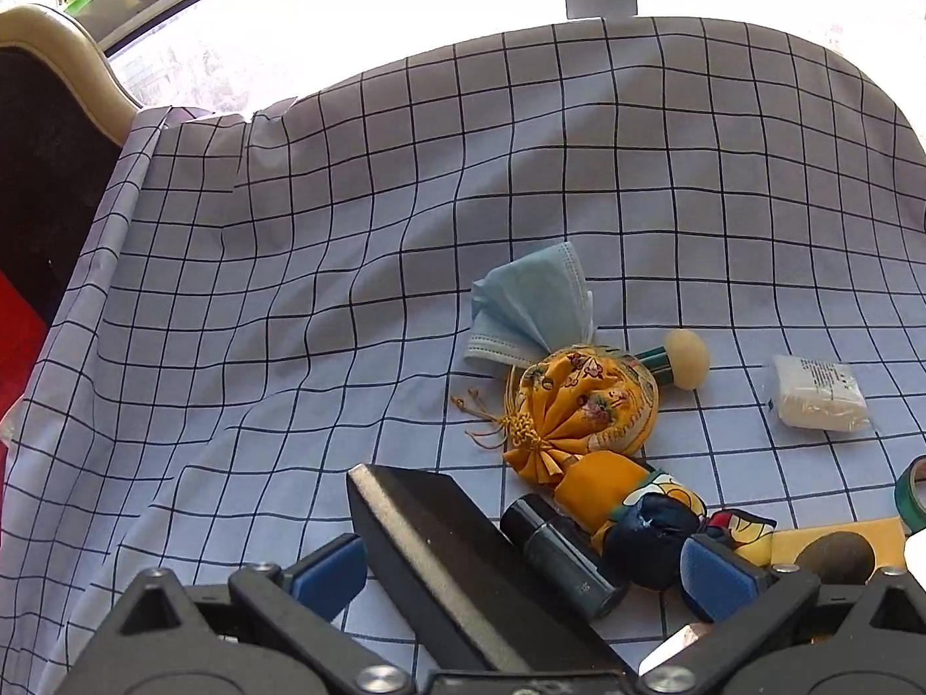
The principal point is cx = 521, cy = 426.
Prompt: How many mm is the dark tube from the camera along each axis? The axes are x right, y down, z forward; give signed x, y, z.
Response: (16, 62, 219)

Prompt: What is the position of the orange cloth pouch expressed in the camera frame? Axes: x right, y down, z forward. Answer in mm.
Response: (29, -7, 254)

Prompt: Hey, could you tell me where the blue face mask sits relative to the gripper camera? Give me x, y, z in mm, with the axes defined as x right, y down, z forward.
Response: (4, -67, 290)

